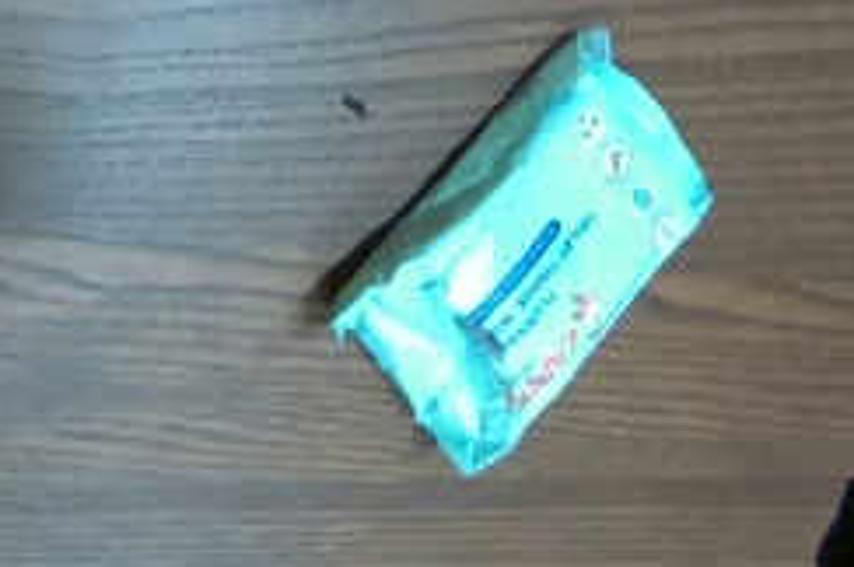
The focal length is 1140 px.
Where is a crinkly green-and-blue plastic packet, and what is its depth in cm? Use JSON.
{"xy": [484, 299], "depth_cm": 33.5}
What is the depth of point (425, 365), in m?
0.339
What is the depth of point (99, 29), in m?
0.319
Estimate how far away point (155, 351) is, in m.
0.332
